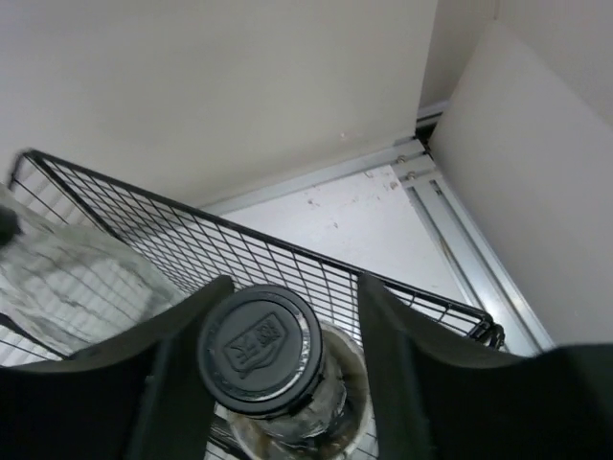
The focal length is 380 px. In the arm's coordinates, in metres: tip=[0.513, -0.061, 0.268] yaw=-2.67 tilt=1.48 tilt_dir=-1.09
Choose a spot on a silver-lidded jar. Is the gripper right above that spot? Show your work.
Silver-lidded jar: at (269, 369)
Going straight down, the gripper lands at: (330, 402)
Gap right in the picture ~ 0.001 m
Gap up in the picture ~ -0.046 m, after correcting for the viewing angle (in raw pixels, the point is above the landing spot)
Picture right, in the arm's axes = (cos(yaw), sin(yaw)) = (cos(-2.67), sin(-2.67)) = (-0.891, -0.454)
Picture up, in the arm's axes = (-sin(yaw), cos(yaw)) = (0.454, -0.891)
Move = gap right * picture right + gap up * picture up = 0.001 * (-0.891, -0.454) + (-0.046) * (0.454, -0.891) = (-0.022, 0.041) m
Target = tip + move = (0.513, -0.061) + (-0.022, 0.041) = (0.491, -0.020) m
Distance to move = sqrt((-0.022)**2 + 0.041**2) = 0.047 m
Lined up (within 0.02 m)? 0.047 >= 0.02, so no
